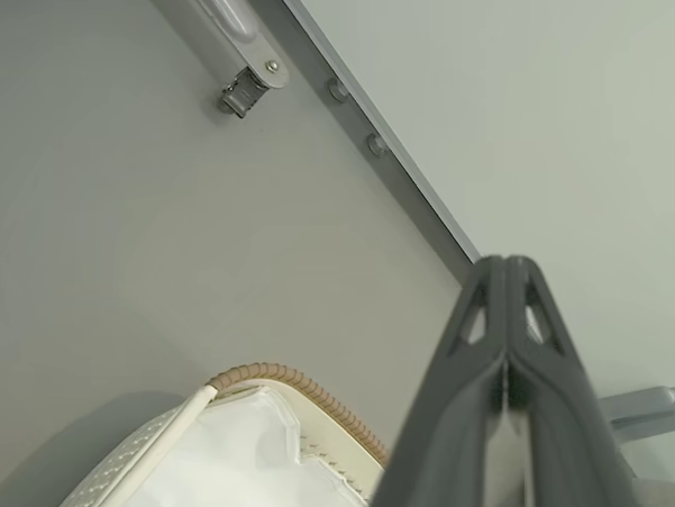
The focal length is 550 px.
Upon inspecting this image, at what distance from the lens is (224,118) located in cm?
67.7

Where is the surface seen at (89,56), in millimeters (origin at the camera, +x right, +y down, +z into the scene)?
(-231, -189, 593)

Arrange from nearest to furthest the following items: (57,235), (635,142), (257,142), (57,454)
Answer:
(57,454)
(57,235)
(635,142)
(257,142)

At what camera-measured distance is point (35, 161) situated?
0.531 metres

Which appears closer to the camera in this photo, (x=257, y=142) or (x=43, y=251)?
(x=43, y=251)

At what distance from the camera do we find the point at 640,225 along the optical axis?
2.162 feet

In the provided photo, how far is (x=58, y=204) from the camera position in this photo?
1.745 feet

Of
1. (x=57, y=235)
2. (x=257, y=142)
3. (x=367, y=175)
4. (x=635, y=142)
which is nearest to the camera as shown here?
(x=57, y=235)

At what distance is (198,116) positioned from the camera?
0.656 meters

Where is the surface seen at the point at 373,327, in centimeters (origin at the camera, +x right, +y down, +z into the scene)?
(4.9, 9.6, 73.2)

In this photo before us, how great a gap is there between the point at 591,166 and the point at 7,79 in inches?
23.69

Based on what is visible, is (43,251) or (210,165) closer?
(43,251)

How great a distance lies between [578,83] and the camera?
59.2cm

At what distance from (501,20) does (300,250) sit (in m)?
0.357

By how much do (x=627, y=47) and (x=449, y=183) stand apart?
296 millimetres

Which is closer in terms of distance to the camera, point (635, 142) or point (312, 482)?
point (312, 482)

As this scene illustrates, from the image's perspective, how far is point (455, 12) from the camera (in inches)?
24.18

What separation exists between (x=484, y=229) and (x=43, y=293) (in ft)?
1.700

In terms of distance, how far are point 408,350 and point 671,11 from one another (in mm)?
529

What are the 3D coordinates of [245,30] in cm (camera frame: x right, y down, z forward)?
(-9.4, -23.8, 62.3)

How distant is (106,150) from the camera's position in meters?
0.574

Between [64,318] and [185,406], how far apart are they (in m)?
0.185

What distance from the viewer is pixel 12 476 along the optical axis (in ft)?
1.480
